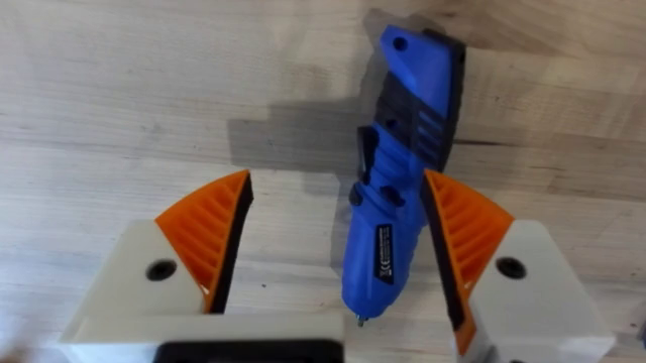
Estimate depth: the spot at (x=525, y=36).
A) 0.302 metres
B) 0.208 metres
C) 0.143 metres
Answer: B
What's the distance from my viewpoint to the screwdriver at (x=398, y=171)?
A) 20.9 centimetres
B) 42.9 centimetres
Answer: A
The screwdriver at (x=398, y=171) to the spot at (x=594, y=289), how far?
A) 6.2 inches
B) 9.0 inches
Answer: B
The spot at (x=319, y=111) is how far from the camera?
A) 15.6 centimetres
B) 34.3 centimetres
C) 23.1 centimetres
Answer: C
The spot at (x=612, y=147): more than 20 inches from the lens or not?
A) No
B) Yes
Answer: A
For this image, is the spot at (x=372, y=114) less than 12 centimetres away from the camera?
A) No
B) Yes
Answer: A
